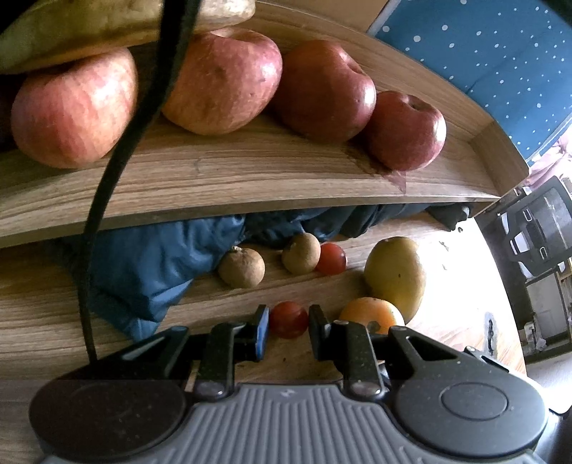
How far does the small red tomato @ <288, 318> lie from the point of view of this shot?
About 14.6 centimeters.
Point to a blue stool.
No blue stool in this image.
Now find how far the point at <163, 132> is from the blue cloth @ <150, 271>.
About 7.5 centimeters.
